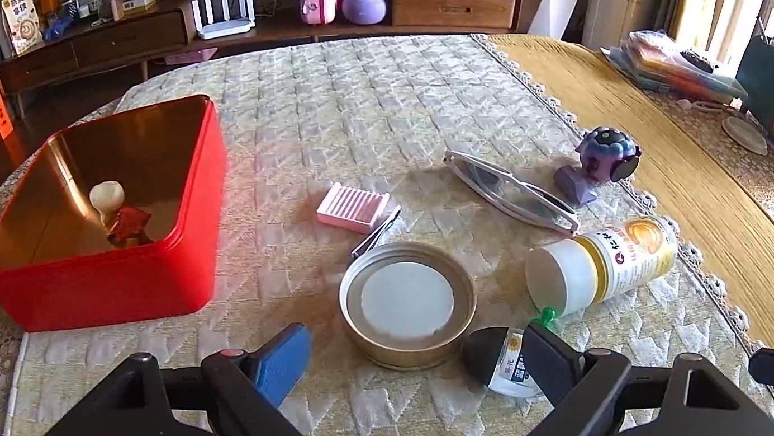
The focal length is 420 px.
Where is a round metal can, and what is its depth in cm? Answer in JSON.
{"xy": [431, 350], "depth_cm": 20.8}
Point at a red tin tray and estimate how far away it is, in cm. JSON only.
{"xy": [136, 284], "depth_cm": 20.2}
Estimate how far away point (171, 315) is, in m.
0.23
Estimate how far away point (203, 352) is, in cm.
21.6
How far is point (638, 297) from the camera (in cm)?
25.9
